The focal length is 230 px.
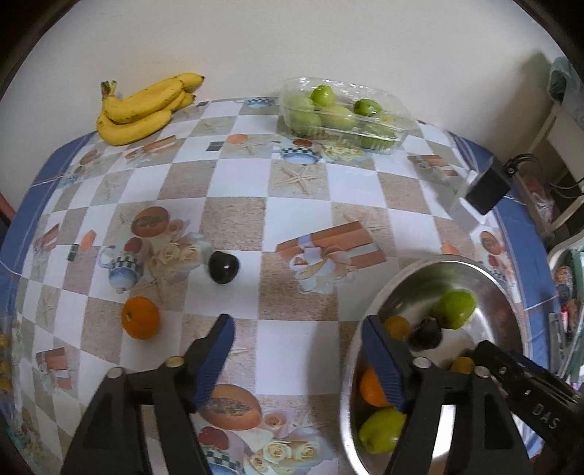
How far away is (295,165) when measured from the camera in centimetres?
24.7

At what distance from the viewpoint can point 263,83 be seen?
1.018ft

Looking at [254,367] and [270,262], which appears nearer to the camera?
[254,367]

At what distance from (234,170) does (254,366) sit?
0.674ft

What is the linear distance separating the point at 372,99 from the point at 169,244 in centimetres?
36.6

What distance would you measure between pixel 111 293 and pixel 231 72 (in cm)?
38.8

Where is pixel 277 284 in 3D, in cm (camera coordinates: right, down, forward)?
(-1.6, 2.3, 18.7)

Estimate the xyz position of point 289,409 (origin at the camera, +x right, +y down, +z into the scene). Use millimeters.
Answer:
(-5, 116, 144)

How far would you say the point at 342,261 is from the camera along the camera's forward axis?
20.0 centimetres

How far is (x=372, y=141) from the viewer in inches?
9.99

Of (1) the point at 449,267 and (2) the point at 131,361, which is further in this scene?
(1) the point at 449,267

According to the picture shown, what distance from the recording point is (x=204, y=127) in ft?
0.925

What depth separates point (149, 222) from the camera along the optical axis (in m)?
0.204

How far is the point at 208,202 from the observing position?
21.7 cm

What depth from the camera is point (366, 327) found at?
10.5 centimetres

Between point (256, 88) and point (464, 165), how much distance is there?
0.403m

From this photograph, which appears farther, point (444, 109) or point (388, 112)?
point (444, 109)

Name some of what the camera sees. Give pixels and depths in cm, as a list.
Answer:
- dark round fruit (223, 267): 17.0 cm
- bananas (142, 108): 23.5 cm
- desk (289, 353): 16.4 cm
